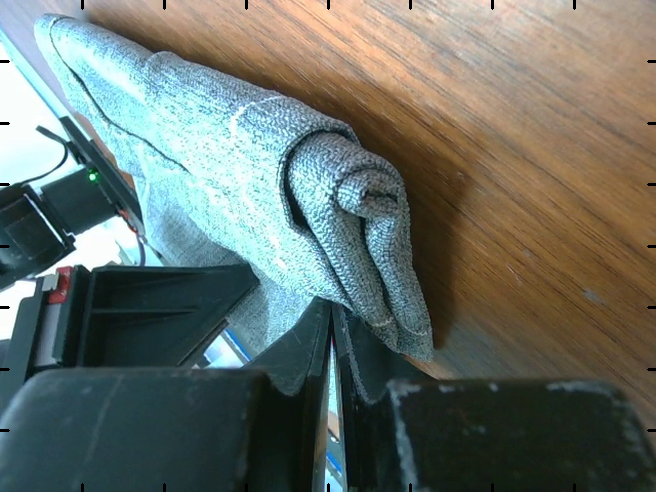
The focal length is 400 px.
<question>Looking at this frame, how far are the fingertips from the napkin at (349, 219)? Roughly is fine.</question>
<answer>0.06 metres</answer>
